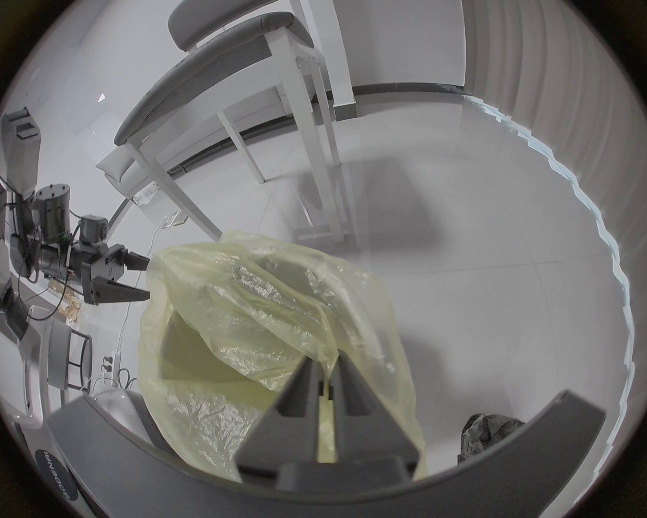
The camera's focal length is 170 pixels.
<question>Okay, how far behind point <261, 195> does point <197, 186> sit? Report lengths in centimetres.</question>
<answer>~29.0 cm.</answer>
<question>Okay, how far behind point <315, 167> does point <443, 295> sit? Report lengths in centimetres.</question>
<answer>~4.3 cm.</answer>
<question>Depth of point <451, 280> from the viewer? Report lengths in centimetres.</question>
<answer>~32.3 cm.</answer>
